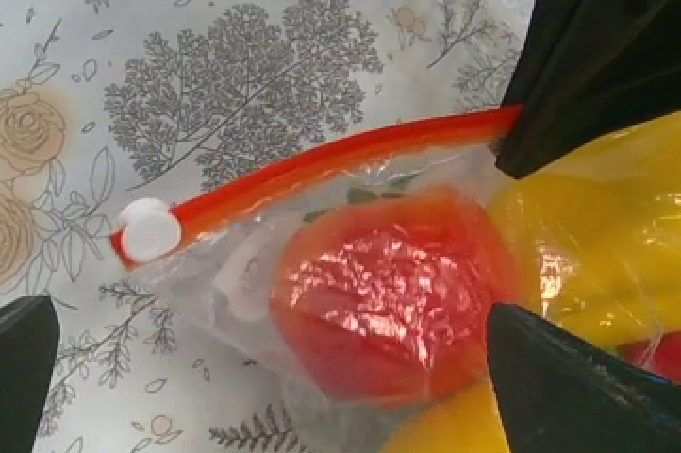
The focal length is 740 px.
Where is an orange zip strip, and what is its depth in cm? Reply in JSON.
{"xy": [212, 212], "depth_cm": 19.6}
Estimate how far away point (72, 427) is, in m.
0.25
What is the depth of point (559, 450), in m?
0.11
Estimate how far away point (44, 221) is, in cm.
25.8
